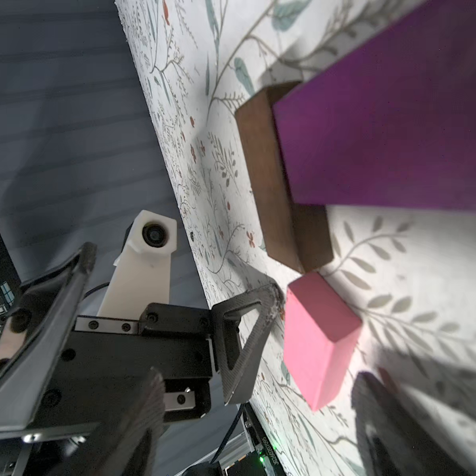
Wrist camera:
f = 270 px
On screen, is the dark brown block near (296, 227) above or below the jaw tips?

Above.

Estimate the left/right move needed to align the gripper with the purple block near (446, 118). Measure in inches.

Right: 1.0 inches.

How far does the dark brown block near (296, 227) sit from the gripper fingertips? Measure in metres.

~0.054 metres.

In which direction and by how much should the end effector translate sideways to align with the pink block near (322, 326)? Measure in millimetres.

Right: 21 millimetres.

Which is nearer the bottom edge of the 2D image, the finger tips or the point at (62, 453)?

The point at (62, 453).

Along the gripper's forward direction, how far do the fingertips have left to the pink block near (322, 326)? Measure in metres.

~0.008 metres.

